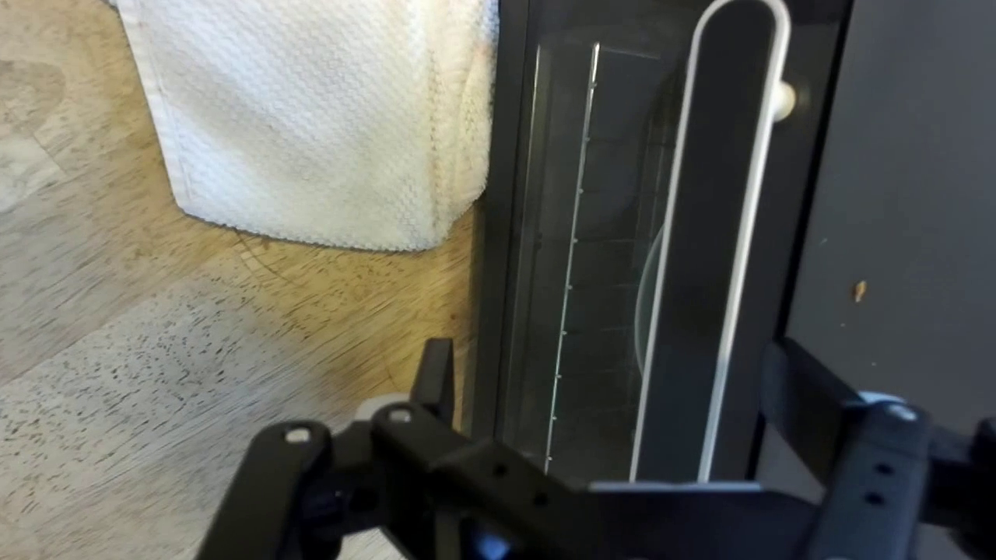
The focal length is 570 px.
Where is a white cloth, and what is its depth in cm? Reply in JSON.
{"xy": [320, 96], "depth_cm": 27.7}
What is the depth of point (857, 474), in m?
0.090
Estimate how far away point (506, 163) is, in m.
0.311
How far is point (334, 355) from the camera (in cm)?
33.3
